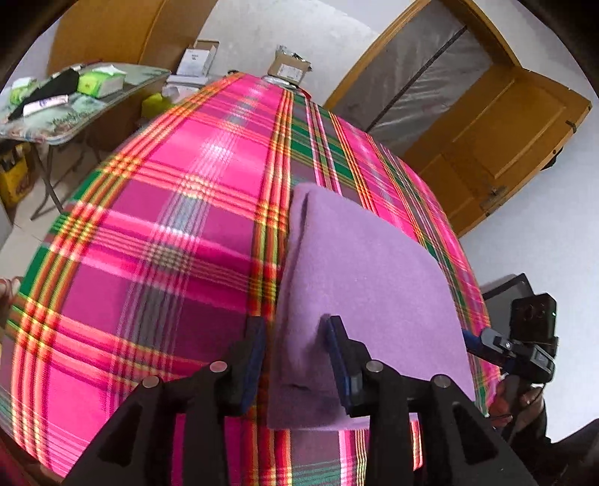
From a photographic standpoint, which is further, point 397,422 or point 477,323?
point 477,323

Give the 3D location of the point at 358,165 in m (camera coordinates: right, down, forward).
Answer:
(0.116, -0.186, 0.400)

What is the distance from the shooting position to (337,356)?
0.292 ft

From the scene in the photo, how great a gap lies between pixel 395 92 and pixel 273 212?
5.898ft

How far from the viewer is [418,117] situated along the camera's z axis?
1395 millimetres

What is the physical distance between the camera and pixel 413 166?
4.925 feet

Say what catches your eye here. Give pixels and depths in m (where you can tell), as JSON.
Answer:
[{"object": "wooden door", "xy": [498, 150]}, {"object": "pink plaid cover", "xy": [157, 262], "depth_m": 0.124}]

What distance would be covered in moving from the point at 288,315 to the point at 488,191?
1271 millimetres

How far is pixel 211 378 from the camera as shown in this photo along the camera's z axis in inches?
2.72

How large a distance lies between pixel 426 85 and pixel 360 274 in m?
1.937

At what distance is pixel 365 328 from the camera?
138 mm

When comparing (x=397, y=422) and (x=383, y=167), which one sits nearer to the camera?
(x=397, y=422)

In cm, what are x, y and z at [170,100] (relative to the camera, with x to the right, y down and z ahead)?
(-63.8, -81.9, 80.9)

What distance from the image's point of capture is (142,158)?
0.155 metres

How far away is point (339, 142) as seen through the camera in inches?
16.70

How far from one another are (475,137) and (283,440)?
66.35 inches

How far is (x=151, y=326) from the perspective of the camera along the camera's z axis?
103mm

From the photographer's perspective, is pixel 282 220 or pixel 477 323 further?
pixel 477 323
